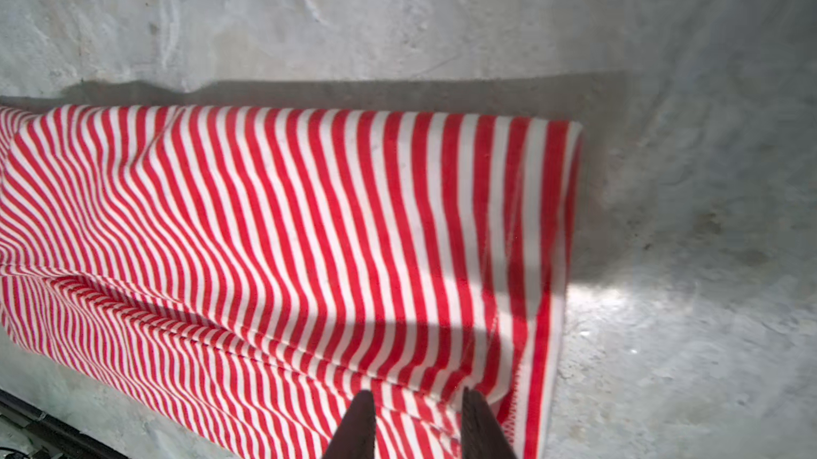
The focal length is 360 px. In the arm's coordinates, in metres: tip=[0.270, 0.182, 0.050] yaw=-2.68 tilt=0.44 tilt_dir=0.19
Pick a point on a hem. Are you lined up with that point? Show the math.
Hem: at (558, 280)
Going straight down, the gripper lands at: (455, 322)
Gap right in the image: about 0.031 m
Gap up in the image: about 0.022 m
Image right, in the arm's axes = (cos(yaw), sin(yaw)) = (cos(-2.68), sin(-2.68)) = (-0.895, -0.445)
Image up, in the arm's axes = (-sin(yaw), cos(yaw)) = (0.445, -0.895)
Move = gap right * image right + gap up * image up = 0.031 * (-0.895, -0.445) + 0.022 * (0.445, -0.895) = (-0.018, -0.033) m
Goal = tip + move = (0.270, 0.182) + (-0.018, -0.033) = (0.252, 0.149) m
Length of the move = sqrt((-0.018)^2 + (-0.033)^2) = 0.038 m
Lined up (within 0.02 m)? 0.038 >= 0.02, so no
